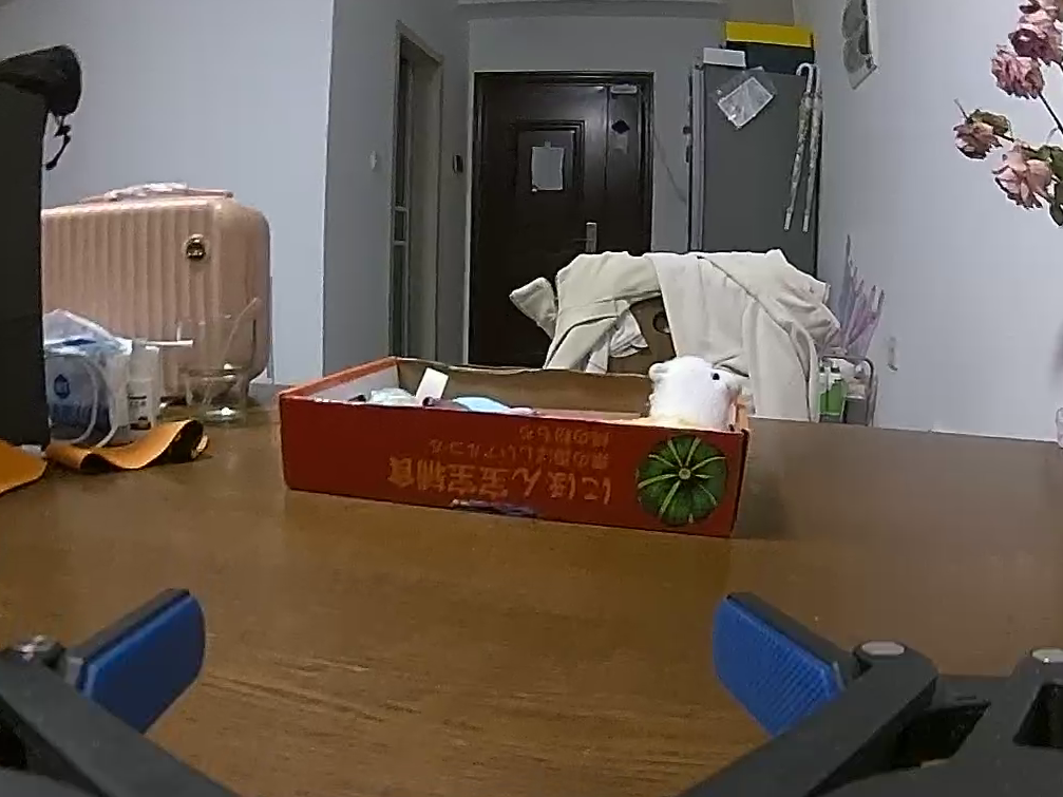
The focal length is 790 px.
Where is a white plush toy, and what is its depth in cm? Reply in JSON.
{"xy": [697, 392], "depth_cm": 53.1}
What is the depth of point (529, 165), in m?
4.945
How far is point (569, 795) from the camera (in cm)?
24.4
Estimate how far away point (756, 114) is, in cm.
298.4
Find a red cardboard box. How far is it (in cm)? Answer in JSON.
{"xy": [585, 459], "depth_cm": 50.6}
